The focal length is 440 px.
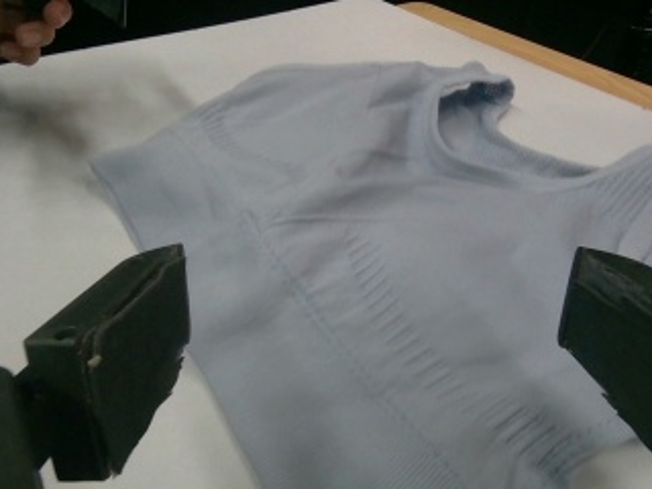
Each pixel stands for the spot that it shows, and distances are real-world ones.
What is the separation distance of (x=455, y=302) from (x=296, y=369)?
3.03 inches

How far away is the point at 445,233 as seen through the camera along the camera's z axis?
22.9 cm

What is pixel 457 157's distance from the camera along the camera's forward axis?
0.273 metres

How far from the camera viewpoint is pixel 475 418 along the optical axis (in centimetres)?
16.5

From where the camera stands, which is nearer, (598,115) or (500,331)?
(500,331)

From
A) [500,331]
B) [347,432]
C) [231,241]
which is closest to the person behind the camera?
[347,432]

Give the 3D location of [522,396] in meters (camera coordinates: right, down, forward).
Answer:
(0.076, 0.058, 0.169)

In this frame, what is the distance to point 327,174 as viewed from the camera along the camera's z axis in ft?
0.782

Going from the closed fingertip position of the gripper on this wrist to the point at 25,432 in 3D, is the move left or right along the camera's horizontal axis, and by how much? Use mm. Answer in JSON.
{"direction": "left", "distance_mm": 45}

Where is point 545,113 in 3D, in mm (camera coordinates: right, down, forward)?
(183, -110, 366)

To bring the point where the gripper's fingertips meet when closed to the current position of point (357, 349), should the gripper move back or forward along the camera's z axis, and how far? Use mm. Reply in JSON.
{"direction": "forward", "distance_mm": 74}

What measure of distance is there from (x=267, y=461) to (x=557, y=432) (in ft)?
0.345

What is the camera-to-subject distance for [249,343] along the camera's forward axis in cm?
19.1

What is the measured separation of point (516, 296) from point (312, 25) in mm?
448

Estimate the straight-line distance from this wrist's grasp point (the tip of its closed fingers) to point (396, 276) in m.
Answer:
0.099

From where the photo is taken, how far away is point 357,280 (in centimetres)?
20.6

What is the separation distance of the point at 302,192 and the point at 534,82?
302 millimetres

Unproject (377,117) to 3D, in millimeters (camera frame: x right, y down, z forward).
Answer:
(34, -82, 286)

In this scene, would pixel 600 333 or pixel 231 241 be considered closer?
pixel 600 333

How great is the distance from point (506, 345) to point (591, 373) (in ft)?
0.351

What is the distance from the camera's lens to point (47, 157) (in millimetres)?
324

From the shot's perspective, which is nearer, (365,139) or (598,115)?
(365,139)

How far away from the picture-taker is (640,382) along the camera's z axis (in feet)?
0.237

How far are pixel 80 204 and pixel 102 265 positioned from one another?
0.213 feet

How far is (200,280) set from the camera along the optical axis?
21.8 centimetres

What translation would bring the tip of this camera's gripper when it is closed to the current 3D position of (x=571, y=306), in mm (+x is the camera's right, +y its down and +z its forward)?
(40, 6, -24)

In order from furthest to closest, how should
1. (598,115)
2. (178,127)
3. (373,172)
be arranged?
(598,115) → (178,127) → (373,172)
